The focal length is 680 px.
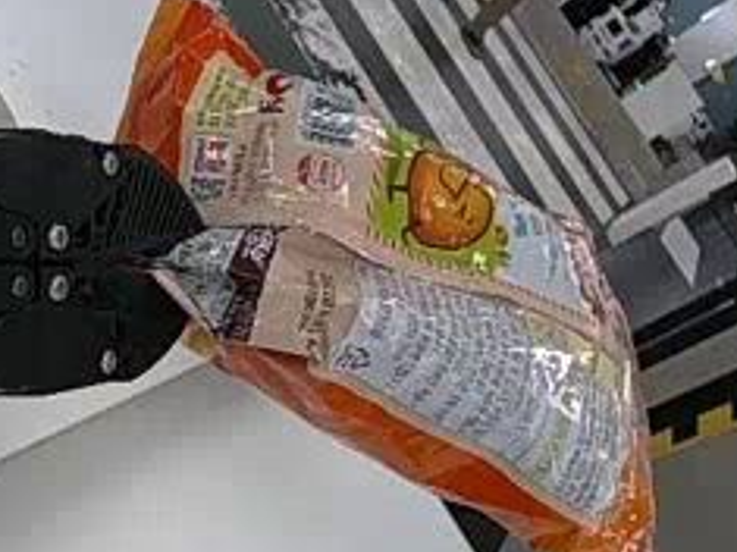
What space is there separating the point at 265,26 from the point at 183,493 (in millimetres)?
2223

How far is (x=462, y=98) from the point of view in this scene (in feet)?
12.096

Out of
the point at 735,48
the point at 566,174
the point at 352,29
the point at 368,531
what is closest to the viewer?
the point at 368,531

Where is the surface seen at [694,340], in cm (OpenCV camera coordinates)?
(95.1, 18.8, 193.5)

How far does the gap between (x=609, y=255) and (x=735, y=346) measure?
2.151 m

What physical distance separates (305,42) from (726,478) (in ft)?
6.700

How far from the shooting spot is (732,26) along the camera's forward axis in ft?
40.038

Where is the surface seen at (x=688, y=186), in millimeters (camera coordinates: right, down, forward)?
(2190, -611, 4520)

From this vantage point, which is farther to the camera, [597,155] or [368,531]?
[597,155]

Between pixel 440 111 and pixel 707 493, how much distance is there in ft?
6.838

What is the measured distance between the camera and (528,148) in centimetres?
417.7

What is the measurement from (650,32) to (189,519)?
32.394 feet

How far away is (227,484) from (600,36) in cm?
900.2

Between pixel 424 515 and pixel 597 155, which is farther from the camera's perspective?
pixel 597 155

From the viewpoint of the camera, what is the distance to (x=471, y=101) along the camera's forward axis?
12.472 ft

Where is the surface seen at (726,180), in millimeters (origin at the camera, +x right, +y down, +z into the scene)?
(2357, -630, 4333)

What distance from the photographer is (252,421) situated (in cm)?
46.6

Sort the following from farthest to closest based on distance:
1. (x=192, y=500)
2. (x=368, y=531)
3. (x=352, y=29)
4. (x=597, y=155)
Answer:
(x=597, y=155)
(x=352, y=29)
(x=368, y=531)
(x=192, y=500)

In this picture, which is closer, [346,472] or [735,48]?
[346,472]

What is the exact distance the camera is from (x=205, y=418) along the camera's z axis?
44.1 centimetres

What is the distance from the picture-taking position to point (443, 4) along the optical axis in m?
4.404

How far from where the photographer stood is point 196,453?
42.2cm

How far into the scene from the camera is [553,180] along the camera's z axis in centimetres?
423.6
